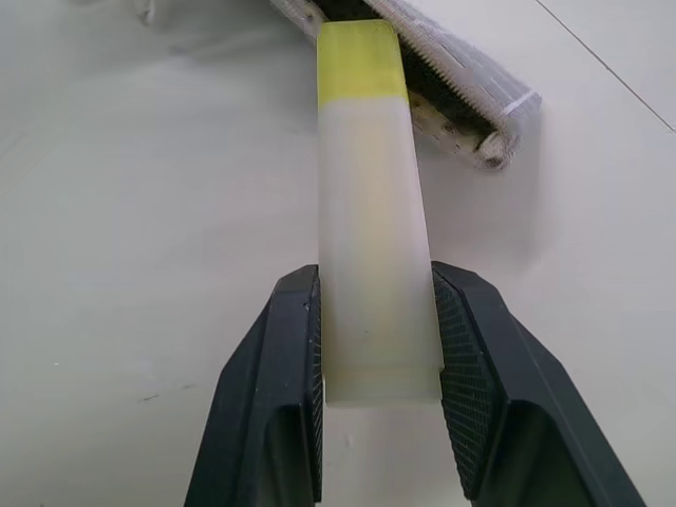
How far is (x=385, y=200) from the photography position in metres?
0.096

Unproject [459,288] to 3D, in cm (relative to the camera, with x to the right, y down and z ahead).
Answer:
(2.3, 0.7, 7.5)

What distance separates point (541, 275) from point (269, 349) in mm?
126

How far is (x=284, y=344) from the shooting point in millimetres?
67

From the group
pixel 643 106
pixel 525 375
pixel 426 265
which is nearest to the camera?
pixel 525 375

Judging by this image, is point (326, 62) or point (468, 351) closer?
point (468, 351)

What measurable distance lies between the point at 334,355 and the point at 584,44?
281mm

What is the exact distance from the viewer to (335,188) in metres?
0.099

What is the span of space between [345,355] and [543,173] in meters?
0.147

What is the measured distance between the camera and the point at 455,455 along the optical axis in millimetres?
74

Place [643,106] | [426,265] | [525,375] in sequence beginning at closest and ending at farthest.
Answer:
1. [525,375]
2. [426,265]
3. [643,106]

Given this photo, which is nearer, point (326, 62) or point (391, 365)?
point (391, 365)

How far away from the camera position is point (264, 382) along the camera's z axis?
62mm

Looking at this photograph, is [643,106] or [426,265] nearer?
[426,265]

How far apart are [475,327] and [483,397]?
1.1 cm

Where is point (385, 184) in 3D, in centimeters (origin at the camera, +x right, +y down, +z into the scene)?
(1.2, -1.6, 9.8)

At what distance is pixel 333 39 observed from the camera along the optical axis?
0.118m

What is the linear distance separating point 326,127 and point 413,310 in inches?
2.05

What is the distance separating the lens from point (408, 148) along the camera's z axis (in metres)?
0.104

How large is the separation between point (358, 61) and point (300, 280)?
0.067m

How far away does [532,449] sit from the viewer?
5.9cm

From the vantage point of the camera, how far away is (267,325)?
0.070 metres

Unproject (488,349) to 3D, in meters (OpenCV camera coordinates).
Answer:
(0.024, 0.015, 0.064)
